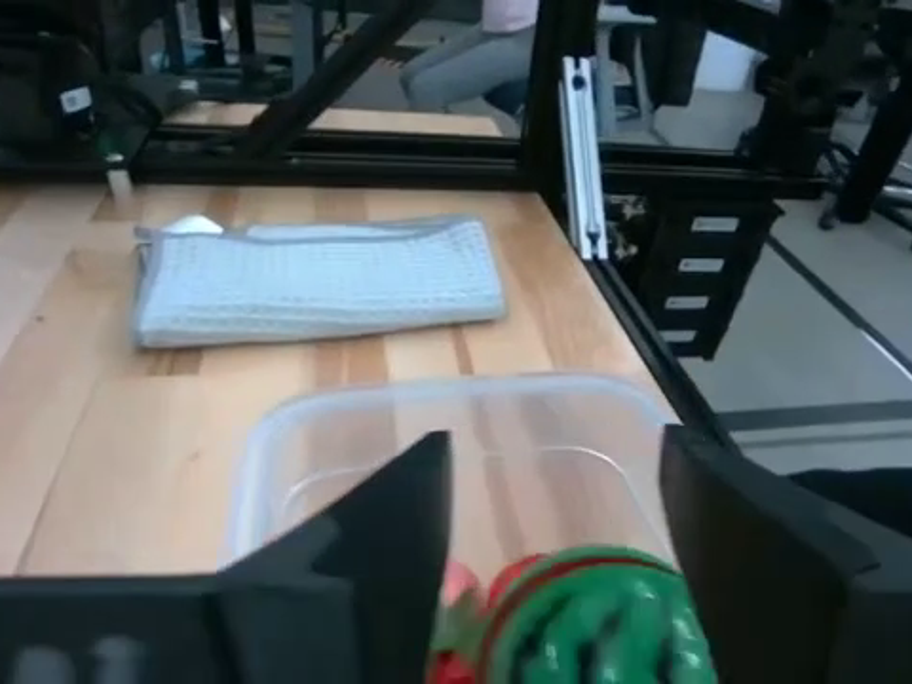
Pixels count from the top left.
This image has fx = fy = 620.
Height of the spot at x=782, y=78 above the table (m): 0.099
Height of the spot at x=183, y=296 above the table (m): 0.018
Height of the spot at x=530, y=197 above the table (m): 0.000
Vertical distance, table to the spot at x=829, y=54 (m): 0.125
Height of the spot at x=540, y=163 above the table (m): 0.022
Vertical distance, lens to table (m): 0.203
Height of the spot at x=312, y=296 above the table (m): 0.017
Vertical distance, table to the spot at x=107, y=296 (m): 0.000
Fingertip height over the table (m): 0.123
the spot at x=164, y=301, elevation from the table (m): 0.017
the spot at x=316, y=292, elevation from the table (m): 0.017
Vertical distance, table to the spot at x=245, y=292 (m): 0.018
